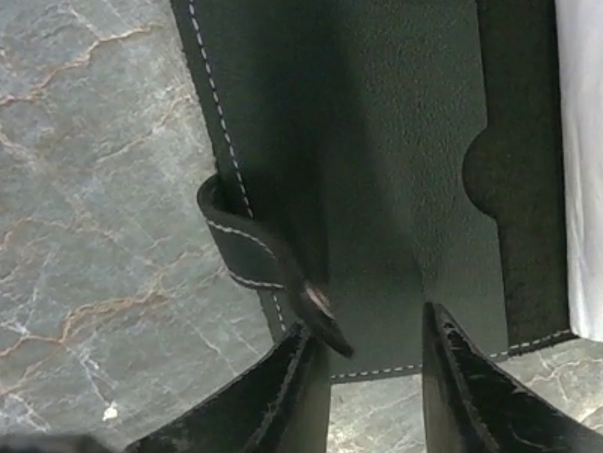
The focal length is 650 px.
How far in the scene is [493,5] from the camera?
0.130m

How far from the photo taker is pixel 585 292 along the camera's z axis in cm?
15.0

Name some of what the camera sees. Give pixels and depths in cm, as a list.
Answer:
- card holder (382,131): 14.2 cm

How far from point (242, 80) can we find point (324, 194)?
0.030 m

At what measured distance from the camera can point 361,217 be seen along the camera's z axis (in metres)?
0.150

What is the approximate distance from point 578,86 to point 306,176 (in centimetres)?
6.1

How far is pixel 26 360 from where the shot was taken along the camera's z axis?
176mm

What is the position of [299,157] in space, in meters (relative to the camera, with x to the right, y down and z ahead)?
(0.000, -0.015, 0.145)

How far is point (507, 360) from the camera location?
17.1 cm

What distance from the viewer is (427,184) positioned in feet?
0.478

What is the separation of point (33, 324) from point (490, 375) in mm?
121

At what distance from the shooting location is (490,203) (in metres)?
0.147

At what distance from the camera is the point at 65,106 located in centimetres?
14.6

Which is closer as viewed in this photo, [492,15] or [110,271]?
[492,15]

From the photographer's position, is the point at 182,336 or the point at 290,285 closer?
the point at 290,285

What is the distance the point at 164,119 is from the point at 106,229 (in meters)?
0.031

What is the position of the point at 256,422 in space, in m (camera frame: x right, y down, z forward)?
(-0.005, 0.025, 0.084)
